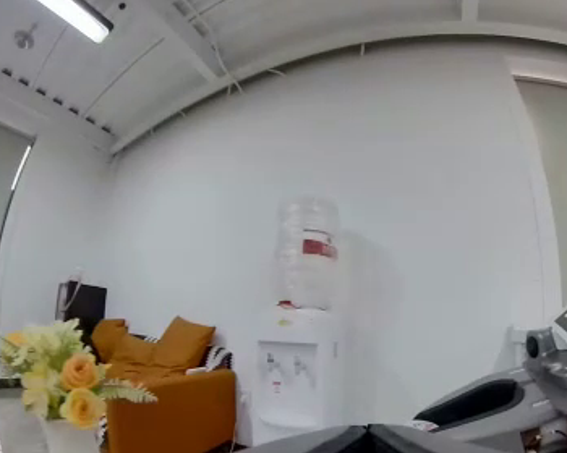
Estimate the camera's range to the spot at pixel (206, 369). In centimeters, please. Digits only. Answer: 121.2
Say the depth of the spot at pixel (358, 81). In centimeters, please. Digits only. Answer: 165.0
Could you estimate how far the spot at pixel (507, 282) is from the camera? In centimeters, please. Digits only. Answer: 73.5
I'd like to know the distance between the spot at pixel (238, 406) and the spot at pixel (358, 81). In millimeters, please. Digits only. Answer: 2208
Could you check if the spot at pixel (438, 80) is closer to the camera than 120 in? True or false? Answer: True.
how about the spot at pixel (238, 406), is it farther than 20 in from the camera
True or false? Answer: True.
